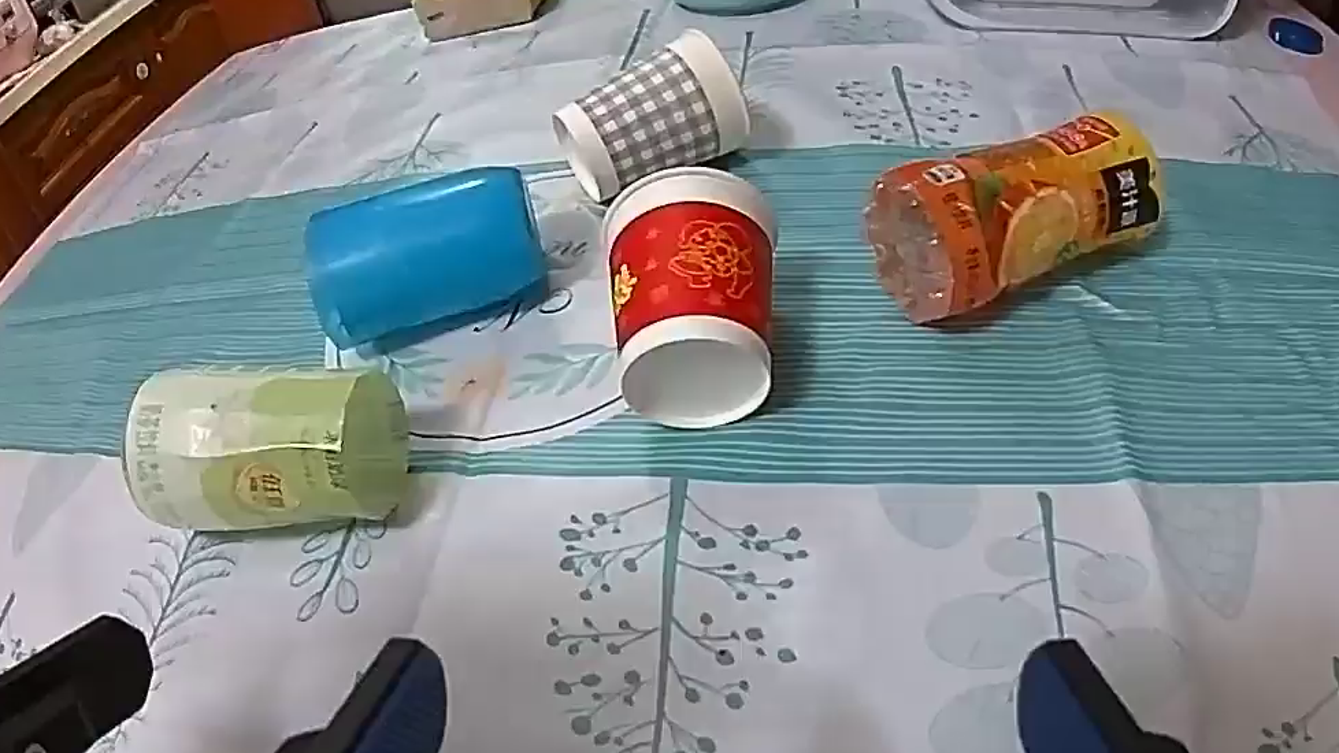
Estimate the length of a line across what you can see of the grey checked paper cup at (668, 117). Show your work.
Physical size ~ 9.3 cm
Opposite edges: (575, 175), (735, 77)
Size in the image = sqrt((735 - 575)**2 + (175 - 77)**2) = 188 px
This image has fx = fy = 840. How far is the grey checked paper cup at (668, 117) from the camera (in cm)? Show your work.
Distance = focal length * physical size / size in the image = 840 * 9.3 / 188 = 41.6 cm
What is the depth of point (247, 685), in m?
0.252
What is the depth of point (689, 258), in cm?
28.7
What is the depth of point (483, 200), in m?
0.341
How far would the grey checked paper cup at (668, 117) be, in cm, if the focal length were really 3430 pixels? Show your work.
Distance = focal length * physical size / size in the image = 3430 * 9.3 / 188 = 169.7 cm
